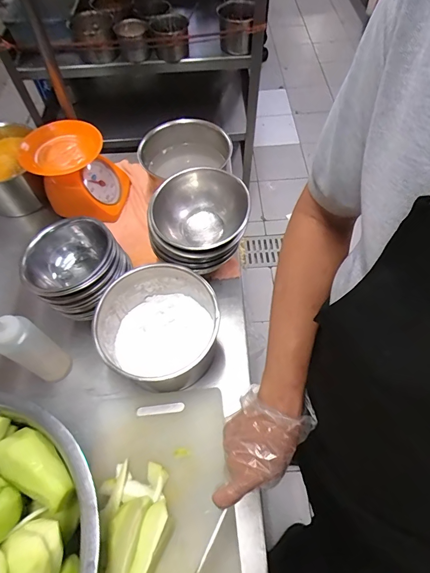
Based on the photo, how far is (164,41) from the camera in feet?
4.047

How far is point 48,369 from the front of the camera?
594 millimetres

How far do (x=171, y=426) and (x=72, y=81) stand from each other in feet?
4.722

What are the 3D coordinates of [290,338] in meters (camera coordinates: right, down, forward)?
(0.094, 0.064, 0.427)

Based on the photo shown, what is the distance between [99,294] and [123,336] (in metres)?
0.100

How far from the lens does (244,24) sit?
1184mm

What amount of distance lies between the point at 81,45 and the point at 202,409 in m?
1.298

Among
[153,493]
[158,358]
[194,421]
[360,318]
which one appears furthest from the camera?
[158,358]

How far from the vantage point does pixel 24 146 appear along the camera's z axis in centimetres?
71.2

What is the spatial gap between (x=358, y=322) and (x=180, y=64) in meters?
1.369

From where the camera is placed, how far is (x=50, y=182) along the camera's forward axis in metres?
0.758

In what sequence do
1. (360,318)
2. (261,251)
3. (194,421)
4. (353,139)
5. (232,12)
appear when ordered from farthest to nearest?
(261,251) → (232,12) → (194,421) → (353,139) → (360,318)

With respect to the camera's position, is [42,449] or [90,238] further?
[90,238]

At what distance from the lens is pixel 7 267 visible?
0.768 meters

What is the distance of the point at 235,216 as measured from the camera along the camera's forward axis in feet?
2.050

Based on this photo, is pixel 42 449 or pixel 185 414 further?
pixel 185 414

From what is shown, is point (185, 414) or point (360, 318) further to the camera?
point (185, 414)

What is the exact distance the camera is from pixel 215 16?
4.536 ft

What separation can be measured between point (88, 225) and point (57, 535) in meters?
0.457

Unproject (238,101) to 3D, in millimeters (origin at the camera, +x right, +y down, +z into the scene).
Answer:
(120, -926, 1725)

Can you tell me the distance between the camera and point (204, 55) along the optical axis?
1.370m

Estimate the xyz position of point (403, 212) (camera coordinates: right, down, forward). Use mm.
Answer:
(129, -51, 236)

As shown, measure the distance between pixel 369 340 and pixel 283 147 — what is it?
266.2 cm
